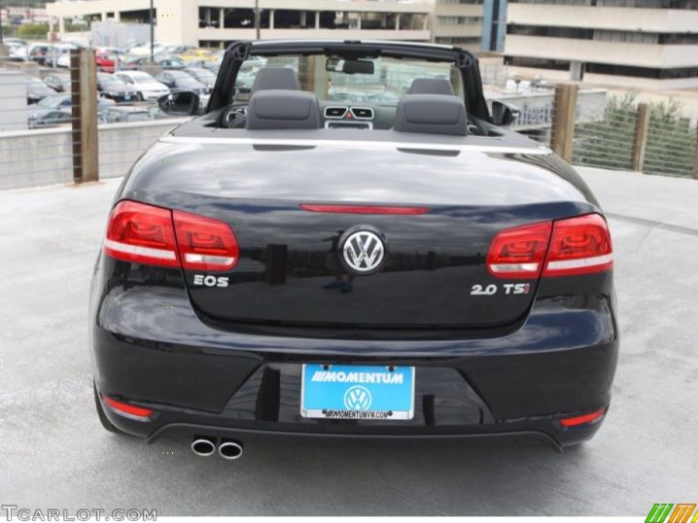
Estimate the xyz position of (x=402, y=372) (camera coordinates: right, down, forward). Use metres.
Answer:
(0.15, 0.32, 2.56)

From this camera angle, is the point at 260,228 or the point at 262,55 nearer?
the point at 260,228

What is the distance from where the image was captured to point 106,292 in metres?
2.71

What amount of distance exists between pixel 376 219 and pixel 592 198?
0.77m

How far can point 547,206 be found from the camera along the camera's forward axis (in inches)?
105

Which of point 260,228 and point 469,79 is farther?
point 469,79

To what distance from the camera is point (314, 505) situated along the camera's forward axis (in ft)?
9.72

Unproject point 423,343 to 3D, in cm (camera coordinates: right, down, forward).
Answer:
(21, 23, 258)

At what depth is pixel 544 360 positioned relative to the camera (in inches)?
103

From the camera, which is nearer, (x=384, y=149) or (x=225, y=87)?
(x=384, y=149)

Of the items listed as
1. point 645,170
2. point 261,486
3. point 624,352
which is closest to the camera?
point 261,486

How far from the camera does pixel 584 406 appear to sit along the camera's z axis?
273cm

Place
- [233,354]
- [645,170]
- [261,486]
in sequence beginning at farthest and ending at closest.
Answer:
[645,170] > [261,486] > [233,354]

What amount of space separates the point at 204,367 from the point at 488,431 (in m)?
0.84

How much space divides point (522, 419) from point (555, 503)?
554 millimetres

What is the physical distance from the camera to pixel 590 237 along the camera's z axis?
271 cm

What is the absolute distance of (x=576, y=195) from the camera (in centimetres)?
277

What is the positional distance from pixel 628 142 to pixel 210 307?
43.3 feet

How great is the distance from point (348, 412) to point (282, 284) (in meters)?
0.41

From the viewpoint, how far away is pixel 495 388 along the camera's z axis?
2594 millimetres

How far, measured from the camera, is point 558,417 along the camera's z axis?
2.70 m

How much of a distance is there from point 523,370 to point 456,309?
26 centimetres

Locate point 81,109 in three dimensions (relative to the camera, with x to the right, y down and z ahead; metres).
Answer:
(-2.59, -1.47, 8.77)
